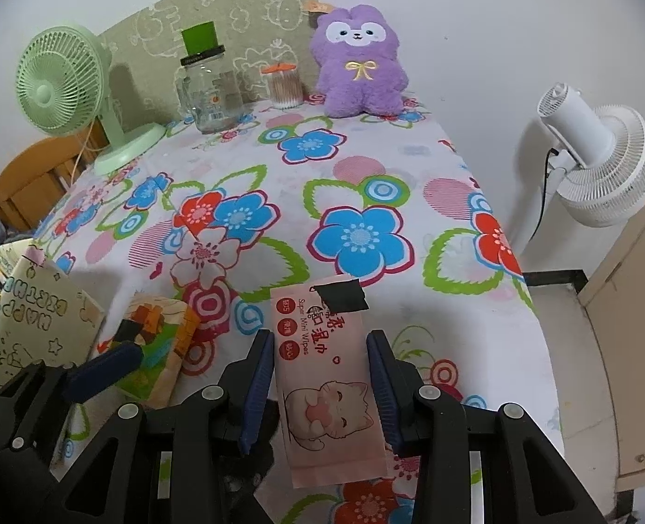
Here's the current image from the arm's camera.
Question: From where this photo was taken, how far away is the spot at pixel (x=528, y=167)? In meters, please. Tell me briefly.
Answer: 0.555 m.

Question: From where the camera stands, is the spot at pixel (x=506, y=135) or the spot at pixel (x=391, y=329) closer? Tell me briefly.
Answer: The closer one is the spot at pixel (x=391, y=329).

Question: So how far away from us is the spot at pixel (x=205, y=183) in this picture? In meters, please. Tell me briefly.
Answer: 0.303 m or so.

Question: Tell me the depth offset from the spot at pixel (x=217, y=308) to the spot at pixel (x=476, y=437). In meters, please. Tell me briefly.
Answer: Estimated -0.127 m.

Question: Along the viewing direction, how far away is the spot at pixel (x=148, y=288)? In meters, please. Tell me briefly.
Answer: About 0.209 m from the camera.

